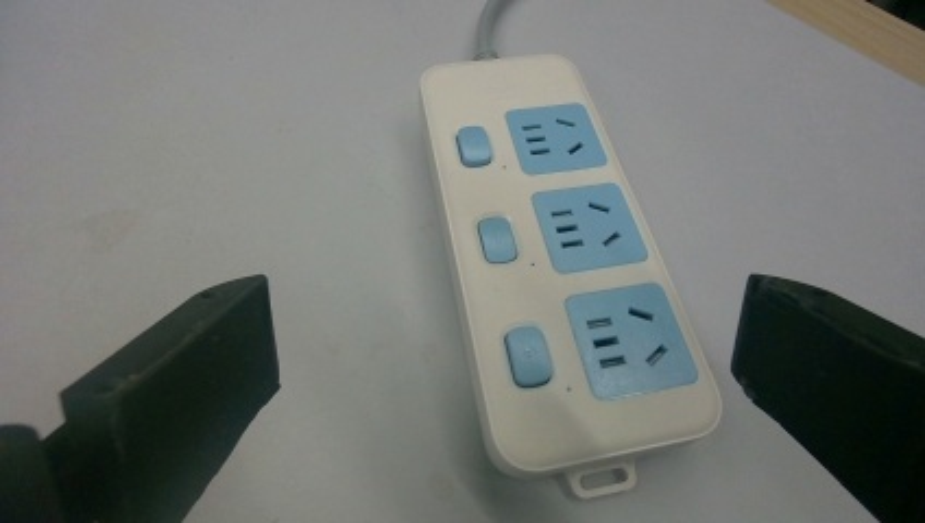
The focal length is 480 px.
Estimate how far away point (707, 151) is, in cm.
22.4
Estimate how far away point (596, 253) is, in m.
0.16
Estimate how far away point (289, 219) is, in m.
0.20
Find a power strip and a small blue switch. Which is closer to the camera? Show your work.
Power strip: pixel (596, 386), depth ≈ 14.0 cm
Small blue switch: pixel (496, 234), depth ≈ 16.5 cm
Compare the depths: 14.0 < 16.5
Closer: power strip
